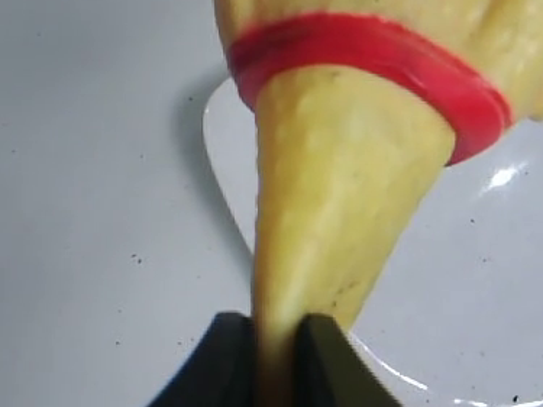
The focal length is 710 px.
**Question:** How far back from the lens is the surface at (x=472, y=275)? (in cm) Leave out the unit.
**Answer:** 35.2

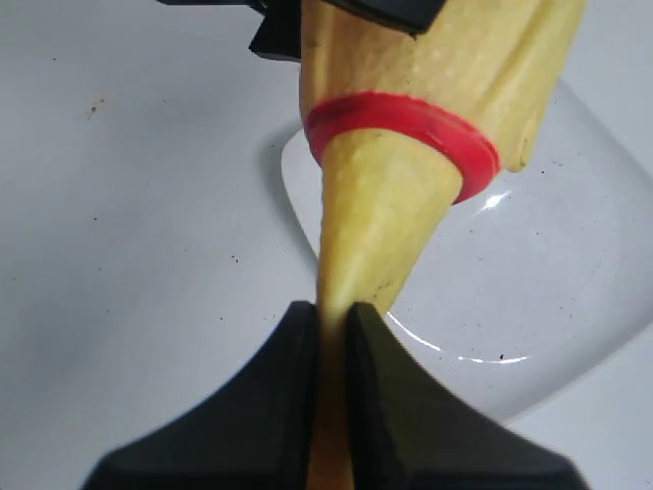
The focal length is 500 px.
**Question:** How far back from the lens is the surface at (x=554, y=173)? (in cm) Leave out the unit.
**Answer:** 38.1

